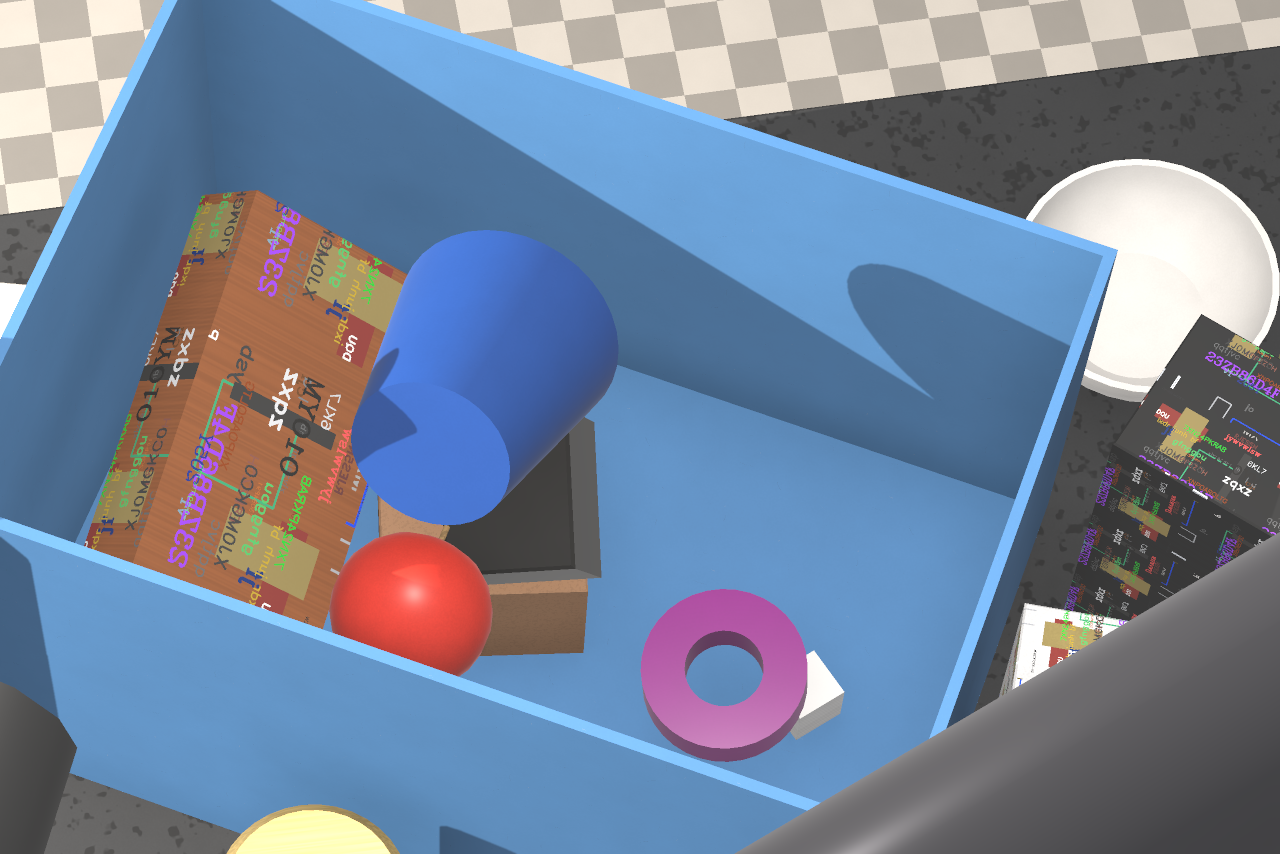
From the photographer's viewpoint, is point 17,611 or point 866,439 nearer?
point 17,611

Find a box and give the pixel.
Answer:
(1185, 477)

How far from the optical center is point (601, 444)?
194.7cm

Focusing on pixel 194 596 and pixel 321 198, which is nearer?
pixel 194 596

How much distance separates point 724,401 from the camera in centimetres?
195.8

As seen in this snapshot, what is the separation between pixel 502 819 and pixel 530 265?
0.694 ft

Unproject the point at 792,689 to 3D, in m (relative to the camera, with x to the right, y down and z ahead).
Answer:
(0.062, 0.106, 1.854)

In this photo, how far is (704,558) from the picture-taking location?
75.76 inches

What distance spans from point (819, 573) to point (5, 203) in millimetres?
1067

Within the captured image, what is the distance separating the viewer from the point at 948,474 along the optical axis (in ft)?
6.38

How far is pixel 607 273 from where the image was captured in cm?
189.8

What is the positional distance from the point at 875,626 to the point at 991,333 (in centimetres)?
15.3

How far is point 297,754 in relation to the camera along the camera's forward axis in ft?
5.79

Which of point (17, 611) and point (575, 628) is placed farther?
point (575, 628)

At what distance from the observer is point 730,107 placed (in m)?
2.91

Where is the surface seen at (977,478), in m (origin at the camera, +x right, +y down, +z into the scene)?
(0.142, 0.022, 1.939)

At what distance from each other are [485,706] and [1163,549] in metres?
0.30

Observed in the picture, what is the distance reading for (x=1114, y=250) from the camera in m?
1.75
